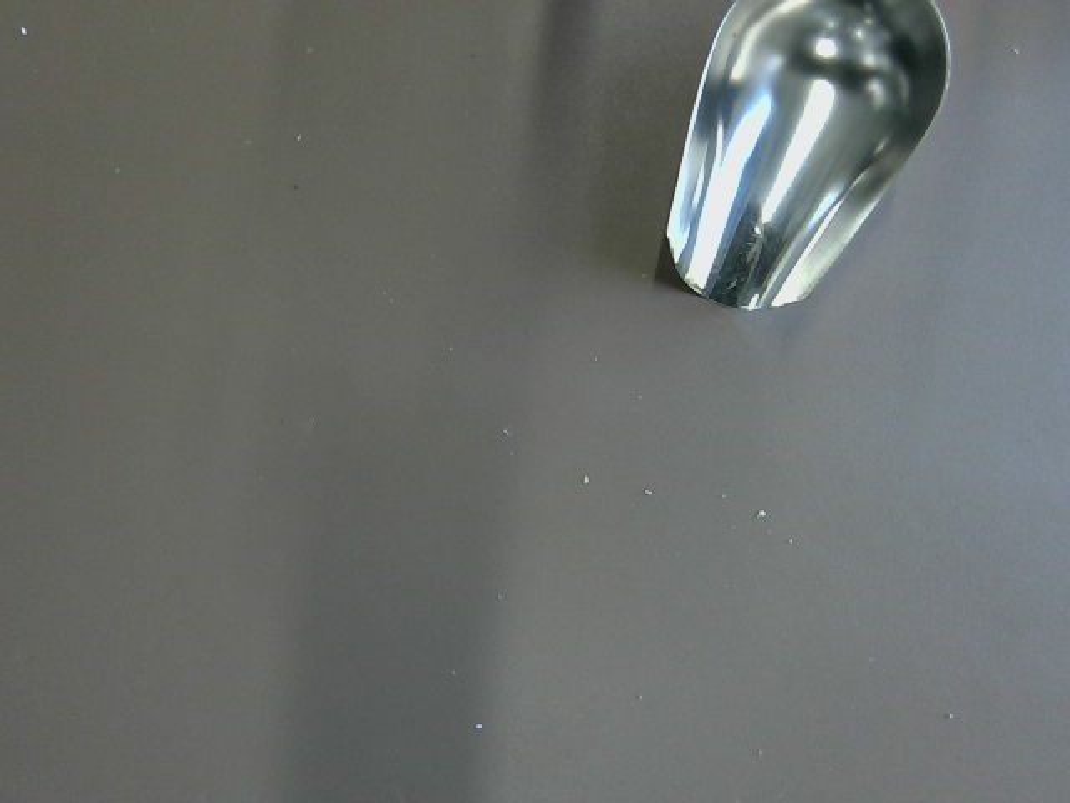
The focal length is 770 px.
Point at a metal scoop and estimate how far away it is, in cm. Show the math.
Position in the image: (823, 91)
Edges: (692, 114), (895, 171)
Span in the image = √((895 − 692)² + (171 − 114)²) = 211 px
Physical span ≈ 9.0 cm
Depth = focal length × physical span ÷ span in the image = 770 × 9.0 ÷ 211 = 32.8 cm
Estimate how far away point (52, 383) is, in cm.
36.2
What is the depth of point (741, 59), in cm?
33.0
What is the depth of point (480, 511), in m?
0.353
